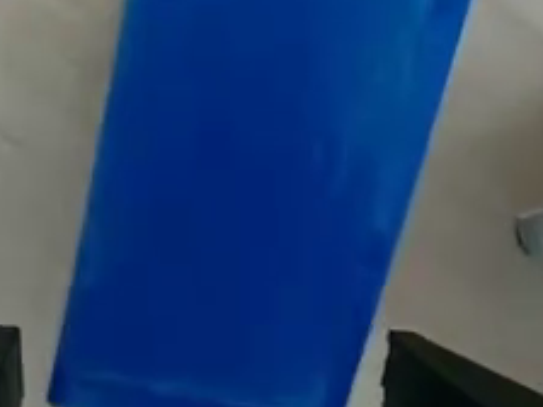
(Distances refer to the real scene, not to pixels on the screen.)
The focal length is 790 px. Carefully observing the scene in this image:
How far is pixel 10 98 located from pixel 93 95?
0.012 meters

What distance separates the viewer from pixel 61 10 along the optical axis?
4.32 inches

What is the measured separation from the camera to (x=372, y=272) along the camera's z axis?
0.091 meters

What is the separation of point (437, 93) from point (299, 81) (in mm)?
15

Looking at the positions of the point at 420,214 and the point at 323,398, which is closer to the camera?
the point at 323,398

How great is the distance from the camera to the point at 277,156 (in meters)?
0.086

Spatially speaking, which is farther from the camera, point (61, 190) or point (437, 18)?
point (61, 190)

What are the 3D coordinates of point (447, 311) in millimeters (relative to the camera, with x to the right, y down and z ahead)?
(26, 17, 126)

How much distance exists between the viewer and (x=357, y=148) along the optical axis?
3.43 inches

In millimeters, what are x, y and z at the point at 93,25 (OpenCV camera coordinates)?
(-26, -26, 111)

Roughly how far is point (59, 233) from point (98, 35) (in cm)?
3.0

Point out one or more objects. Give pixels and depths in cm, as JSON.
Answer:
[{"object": "blue block", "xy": [277, 158], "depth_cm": 8.6}]

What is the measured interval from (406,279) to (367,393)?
0.76 inches

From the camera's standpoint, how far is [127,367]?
89 millimetres

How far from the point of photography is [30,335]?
11.9 cm

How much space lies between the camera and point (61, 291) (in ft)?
0.387

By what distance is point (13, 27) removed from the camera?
109 millimetres
